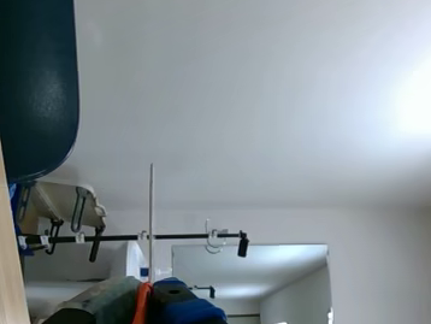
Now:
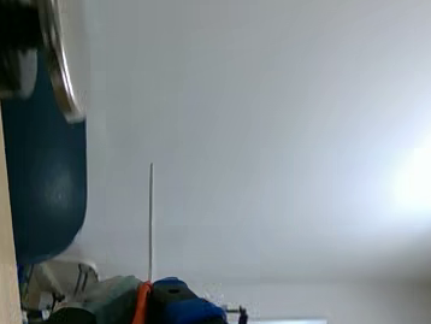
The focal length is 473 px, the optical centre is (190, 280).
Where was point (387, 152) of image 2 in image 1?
[399, 66]
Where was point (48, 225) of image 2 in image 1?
[40, 144]
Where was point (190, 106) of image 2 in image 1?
[189, 14]
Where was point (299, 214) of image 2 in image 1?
[302, 135]
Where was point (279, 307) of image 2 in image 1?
[280, 233]
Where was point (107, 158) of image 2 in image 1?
[101, 74]
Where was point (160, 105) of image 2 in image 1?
[157, 12]
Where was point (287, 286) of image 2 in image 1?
[287, 210]
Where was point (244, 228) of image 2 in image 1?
[246, 150]
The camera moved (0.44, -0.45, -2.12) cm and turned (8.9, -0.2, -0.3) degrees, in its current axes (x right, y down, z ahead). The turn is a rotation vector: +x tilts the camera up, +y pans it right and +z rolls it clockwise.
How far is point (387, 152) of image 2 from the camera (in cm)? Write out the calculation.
In image 1: (399, 66)
Lens distortion: small
With the camera's turn undone = (399, 66) rotated by (-8.9, 0.2, 0.3) degrees = (390, 150)
Disparity in x = 390 - 387 = 3 px, too small to triangulate
Estimated depth ≈ 155.7 cm
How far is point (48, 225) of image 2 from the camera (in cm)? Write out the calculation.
In image 1: (40, 144)
Lens distortion: small
With the camera's turn undone = (40, 144) rotated by (-8.9, 0.2, 0.3) degrees = (47, 220)
Disparity in y = 220 - 225 = -5 px, too small to triangulate
Estimated depth ≈ 56.3 cm
